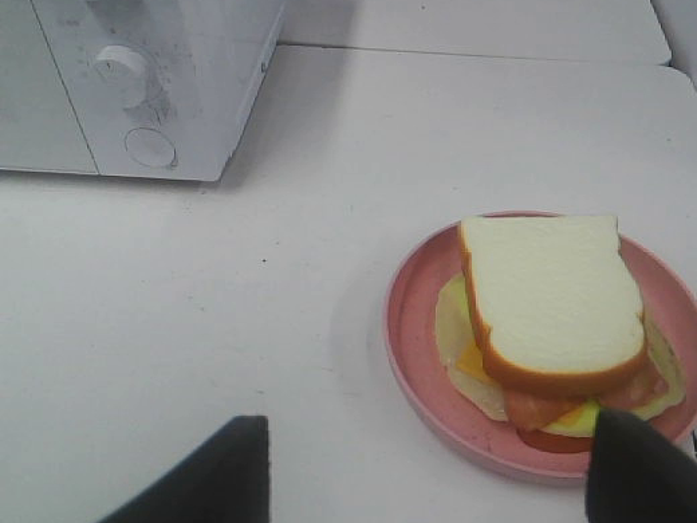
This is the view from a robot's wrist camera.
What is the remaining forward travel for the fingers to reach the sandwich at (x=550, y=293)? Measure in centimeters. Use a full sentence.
Counting only the direction the gripper points, the sandwich at (x=550, y=293) is ahead of the jaw tips by 26.6cm.
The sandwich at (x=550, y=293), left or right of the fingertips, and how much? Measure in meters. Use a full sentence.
To be in line with the sandwich at (x=550, y=293), the fingertips should slide 0.077m right.
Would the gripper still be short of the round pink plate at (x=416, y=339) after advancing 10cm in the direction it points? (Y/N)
Y
